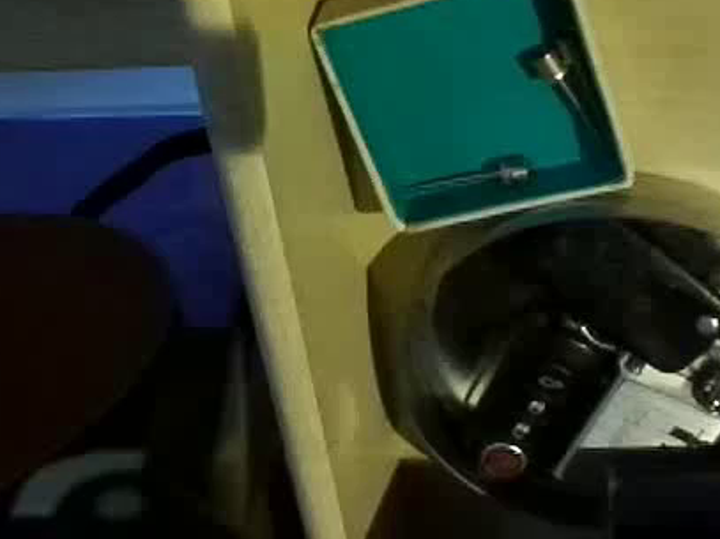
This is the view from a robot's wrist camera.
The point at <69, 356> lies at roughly 88.8 centimeters from the camera.
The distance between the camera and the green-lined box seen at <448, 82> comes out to 36.5 centimeters.
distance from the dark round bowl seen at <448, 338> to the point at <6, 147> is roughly 126.4 centimeters
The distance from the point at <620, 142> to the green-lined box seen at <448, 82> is 5.1 centimeters.
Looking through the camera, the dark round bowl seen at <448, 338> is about 42.2 centimeters away.
